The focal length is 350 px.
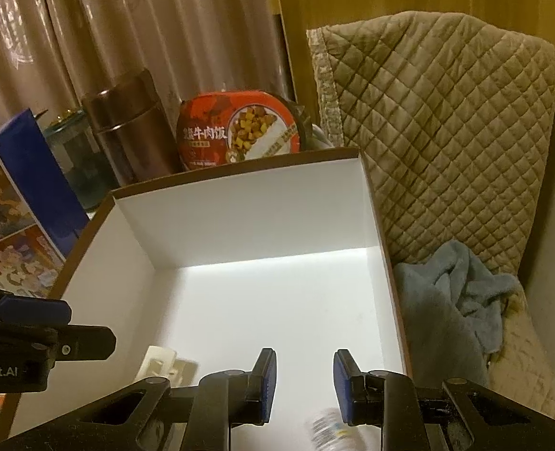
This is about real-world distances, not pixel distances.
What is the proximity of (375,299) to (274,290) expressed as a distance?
99 mm

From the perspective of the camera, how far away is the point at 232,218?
342 mm

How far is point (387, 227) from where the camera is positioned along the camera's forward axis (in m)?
0.59

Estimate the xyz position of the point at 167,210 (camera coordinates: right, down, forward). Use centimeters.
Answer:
(-10.8, -1.6, 33.9)

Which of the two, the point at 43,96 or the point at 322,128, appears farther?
the point at 43,96

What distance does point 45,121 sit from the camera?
1.714 ft

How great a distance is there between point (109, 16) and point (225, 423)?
152.4 centimetres

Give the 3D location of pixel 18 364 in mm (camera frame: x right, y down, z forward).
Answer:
(-109, 52, 110)

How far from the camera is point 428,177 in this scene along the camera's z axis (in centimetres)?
54.6

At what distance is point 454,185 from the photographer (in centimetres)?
55.0

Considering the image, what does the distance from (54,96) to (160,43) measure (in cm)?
55.8

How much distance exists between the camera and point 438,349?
0.44 meters

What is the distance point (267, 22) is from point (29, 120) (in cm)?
107.4

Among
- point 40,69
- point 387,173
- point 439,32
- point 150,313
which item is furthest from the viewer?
point 40,69

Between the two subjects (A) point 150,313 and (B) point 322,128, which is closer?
(A) point 150,313

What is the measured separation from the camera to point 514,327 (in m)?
0.56

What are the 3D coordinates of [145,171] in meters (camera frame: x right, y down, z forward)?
(-0.193, -0.083, 0.494)

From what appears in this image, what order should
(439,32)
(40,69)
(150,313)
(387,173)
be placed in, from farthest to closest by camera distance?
(40,69) > (387,173) > (439,32) > (150,313)

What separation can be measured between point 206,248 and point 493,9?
57.2 centimetres

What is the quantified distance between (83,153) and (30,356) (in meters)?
0.49

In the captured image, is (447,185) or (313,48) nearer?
(313,48)

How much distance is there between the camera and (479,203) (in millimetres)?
560

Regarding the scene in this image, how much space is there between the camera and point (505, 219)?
1.860ft
